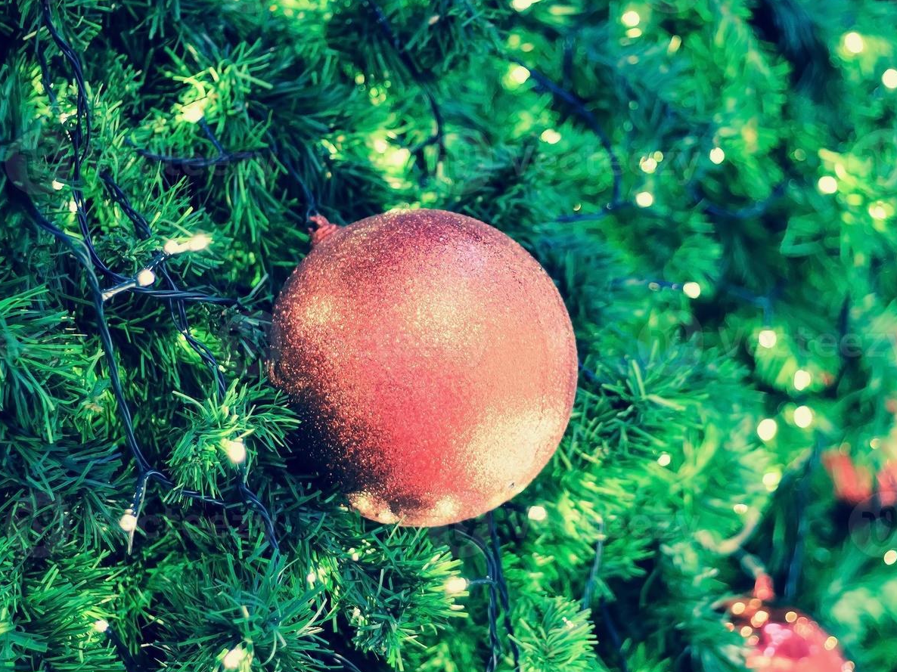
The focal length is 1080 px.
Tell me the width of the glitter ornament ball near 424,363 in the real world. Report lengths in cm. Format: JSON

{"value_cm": 10.0}

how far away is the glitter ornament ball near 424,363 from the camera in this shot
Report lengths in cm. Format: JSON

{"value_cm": 33.4}

